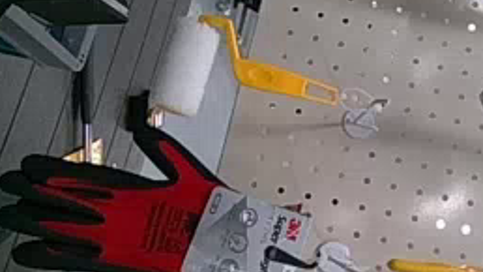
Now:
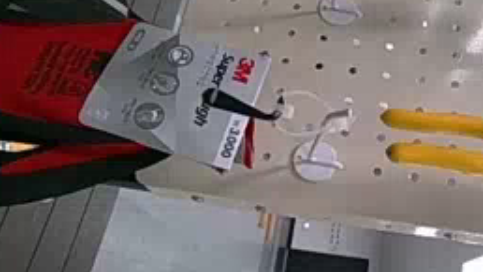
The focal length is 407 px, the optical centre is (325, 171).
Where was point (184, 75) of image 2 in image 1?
[251, 235]
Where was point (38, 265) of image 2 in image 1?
hidden
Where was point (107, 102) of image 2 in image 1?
[199, 259]
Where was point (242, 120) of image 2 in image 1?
[291, 270]
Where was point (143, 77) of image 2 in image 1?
[223, 237]
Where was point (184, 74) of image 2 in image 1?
[251, 233]
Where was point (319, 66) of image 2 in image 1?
[340, 173]
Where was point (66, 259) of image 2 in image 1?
hidden
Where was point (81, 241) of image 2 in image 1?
hidden
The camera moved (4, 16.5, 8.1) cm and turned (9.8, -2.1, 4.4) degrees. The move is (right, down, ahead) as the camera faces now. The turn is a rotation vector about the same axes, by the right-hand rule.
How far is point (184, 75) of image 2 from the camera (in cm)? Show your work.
In image 1: (251, 235)
Lens distortion: small
Corrected for the turn = (251, 235) rotated by (-9.8, 2.1, -4.4) degrees = (271, 314)
Parallax in y = 314 - 75 = 239 px
Pixels from centre = 314 - 171 = 143 px
Depth = (focal length * move down - pixels from centre * move ahead) / parallax = (407 * 16.5 - 143 * 8.1) / 239 = (6715.5 - 1158.3) / 239 = 5557.2 / 239 = 23.3 cm
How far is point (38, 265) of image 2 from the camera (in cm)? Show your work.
In image 1: hidden, so can't triangulate
Estimated depth: about 61.5 cm
